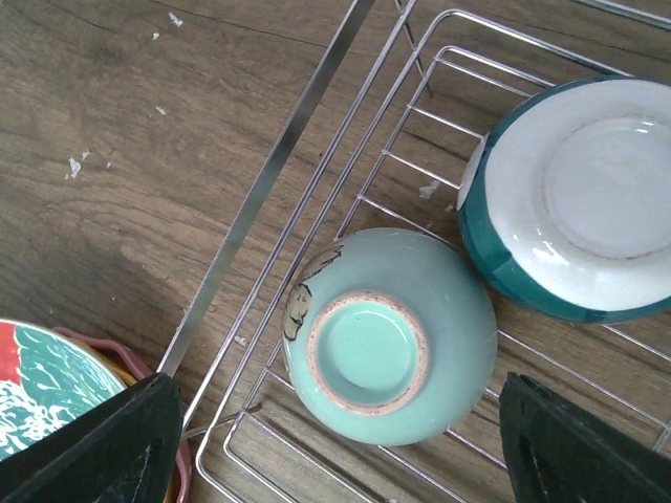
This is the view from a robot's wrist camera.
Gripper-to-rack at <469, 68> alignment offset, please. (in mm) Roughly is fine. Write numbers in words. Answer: right by eighty-one millimetres / up by sixty-eight millimetres
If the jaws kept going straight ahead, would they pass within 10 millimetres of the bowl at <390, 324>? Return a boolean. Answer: false
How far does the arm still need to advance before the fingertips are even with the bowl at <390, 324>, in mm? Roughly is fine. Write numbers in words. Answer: seventy-one millimetres
